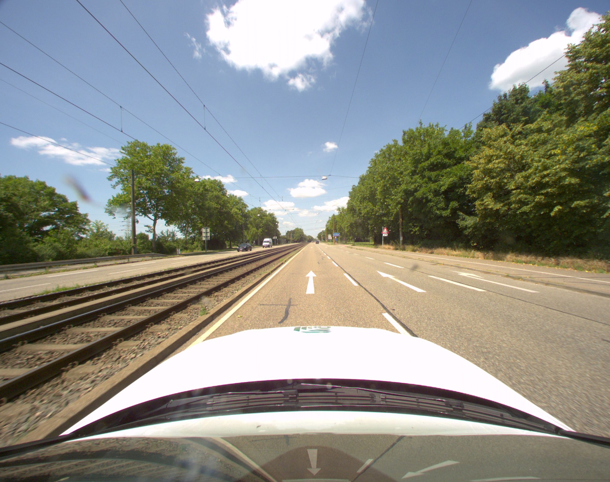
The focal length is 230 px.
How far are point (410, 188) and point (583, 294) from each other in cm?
1676

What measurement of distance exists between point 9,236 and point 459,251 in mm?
34838

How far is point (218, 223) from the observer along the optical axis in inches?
2225

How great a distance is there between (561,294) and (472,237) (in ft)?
48.4

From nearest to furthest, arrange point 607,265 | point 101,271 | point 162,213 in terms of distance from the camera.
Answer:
point 607,265 → point 101,271 → point 162,213

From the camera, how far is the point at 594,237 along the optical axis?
33.0 ft

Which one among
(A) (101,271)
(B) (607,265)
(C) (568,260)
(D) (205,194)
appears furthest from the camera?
(D) (205,194)

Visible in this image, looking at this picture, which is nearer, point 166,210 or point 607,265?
point 607,265

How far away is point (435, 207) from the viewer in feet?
65.4

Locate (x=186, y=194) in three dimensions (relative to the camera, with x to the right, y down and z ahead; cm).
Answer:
(-2034, -729, 3765)

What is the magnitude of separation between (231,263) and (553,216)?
1862 centimetres

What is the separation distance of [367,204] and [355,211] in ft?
65.0

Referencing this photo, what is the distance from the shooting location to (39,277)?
14074 millimetres

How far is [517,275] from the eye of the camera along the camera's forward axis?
8.87 m

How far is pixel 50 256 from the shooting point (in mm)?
19711

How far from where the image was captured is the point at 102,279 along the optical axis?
1131cm

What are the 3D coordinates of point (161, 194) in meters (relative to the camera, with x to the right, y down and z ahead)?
(-21.14, -6.29, 32.64)

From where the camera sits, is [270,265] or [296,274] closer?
[296,274]

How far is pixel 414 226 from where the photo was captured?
101 feet

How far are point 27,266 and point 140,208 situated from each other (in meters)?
19.8

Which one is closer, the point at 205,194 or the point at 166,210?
the point at 166,210

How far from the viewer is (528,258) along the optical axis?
1199 centimetres

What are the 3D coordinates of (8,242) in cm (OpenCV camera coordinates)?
(-2480, 25, 1885)
